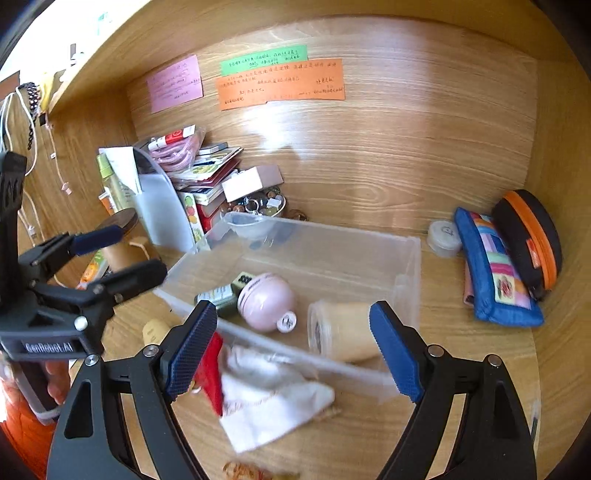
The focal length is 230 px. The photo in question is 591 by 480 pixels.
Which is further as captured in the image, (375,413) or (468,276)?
(468,276)

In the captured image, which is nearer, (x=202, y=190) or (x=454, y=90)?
(x=454, y=90)

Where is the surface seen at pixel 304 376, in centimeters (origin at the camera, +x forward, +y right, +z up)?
(17.3, 1.0, -11.3)

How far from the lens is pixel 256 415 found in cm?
14.9

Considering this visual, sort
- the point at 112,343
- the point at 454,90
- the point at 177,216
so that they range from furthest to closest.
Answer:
the point at 177,216 > the point at 112,343 > the point at 454,90

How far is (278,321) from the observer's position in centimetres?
21.8

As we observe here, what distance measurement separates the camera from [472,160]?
0.809 feet

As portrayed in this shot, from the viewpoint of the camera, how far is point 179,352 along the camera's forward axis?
2.69 inches

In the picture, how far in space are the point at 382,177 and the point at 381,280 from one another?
161mm

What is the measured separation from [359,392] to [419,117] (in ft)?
1.131

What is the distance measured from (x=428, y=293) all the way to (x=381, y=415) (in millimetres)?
169

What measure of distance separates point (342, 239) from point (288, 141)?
0.187 meters

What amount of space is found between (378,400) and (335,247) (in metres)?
0.185

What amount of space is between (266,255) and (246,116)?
0.232 meters

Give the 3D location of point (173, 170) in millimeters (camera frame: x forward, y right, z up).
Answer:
(321, -193, 121)

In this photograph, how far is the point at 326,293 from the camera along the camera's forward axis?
0.934ft

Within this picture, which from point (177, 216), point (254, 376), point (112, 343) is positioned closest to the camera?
point (254, 376)

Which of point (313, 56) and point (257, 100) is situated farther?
point (257, 100)

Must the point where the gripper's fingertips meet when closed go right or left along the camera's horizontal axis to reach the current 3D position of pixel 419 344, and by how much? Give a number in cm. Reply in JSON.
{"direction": "right", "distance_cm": 4.7}

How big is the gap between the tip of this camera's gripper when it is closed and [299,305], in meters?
0.151

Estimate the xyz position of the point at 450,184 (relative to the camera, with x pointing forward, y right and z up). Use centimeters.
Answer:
(28.5, 24.8, 9.6)

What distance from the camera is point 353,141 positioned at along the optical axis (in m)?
0.307

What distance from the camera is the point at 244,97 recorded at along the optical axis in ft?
1.010

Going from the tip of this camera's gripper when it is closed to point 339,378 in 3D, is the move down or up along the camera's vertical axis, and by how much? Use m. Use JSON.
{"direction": "down", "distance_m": 0.073}

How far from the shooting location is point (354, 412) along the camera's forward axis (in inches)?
6.53

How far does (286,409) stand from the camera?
14.3 centimetres

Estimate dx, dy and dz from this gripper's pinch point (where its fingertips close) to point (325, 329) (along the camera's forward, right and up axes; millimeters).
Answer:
(40, 25, -30)
